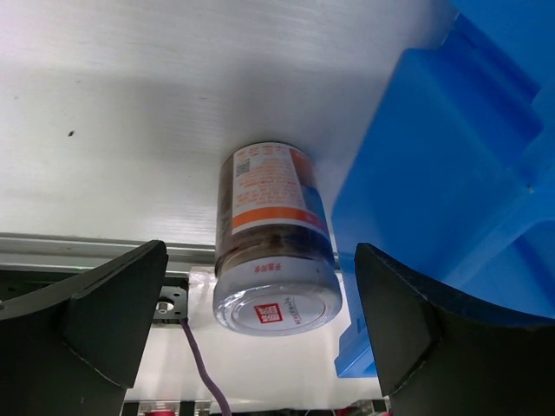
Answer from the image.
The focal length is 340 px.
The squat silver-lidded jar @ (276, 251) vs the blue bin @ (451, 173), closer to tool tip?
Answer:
Nearer: the squat silver-lidded jar
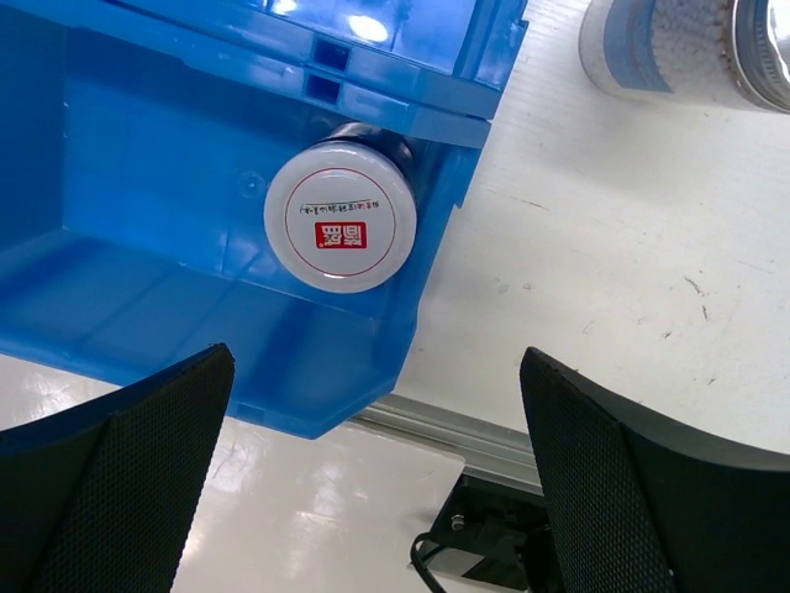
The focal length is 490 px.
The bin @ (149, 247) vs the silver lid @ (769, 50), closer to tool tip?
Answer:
Nearer: the silver lid
